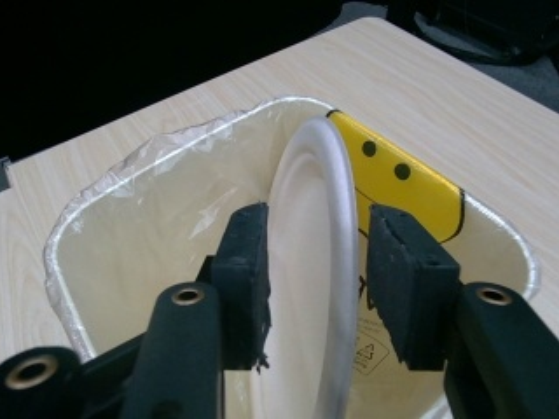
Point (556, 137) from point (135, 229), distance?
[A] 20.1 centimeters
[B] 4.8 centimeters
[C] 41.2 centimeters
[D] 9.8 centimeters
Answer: [C]
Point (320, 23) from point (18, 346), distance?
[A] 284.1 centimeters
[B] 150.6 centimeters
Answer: [B]
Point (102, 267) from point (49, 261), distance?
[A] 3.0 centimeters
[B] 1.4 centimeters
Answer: [A]
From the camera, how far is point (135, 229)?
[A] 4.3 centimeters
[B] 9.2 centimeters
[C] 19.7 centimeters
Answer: [C]
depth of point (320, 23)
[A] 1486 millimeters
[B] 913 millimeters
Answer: [A]
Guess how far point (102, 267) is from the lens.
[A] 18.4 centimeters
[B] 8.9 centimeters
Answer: [A]
